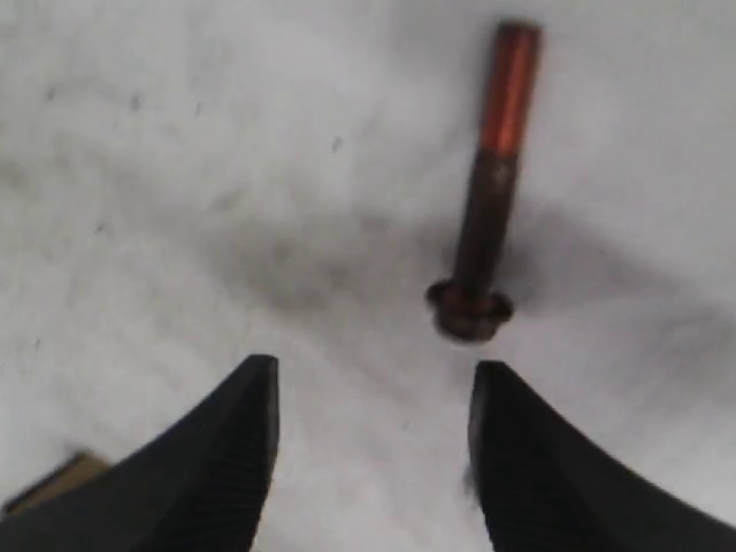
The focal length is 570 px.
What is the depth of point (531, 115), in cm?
12.2
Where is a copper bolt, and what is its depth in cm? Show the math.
Pixel: (472, 311)
Endpoints: (466, 341), (499, 25)
Apparent size = √((499 - 466)² + (341 - 25)²) = 318 px
Real size ≈ 7.0 cm
Distance = focal length × real size / apparent size = 570 × 7.0 / 318 = 12.5 cm
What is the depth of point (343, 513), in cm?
20.9
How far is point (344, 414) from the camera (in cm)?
18.6
